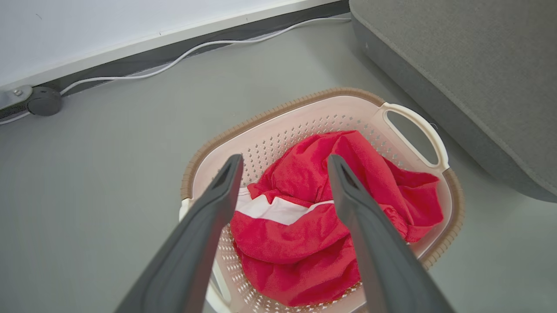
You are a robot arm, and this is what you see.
Which is at less depth: the red clothing at [305, 243] or pixel [284, 68]? -> The red clothing at [305, 243].
Which is at less depth: pixel [302, 192] or pixel [171, 171]? -> Pixel [302, 192].
Which is at less depth: pixel [313, 236] or pixel [52, 144]? -> Pixel [313, 236].
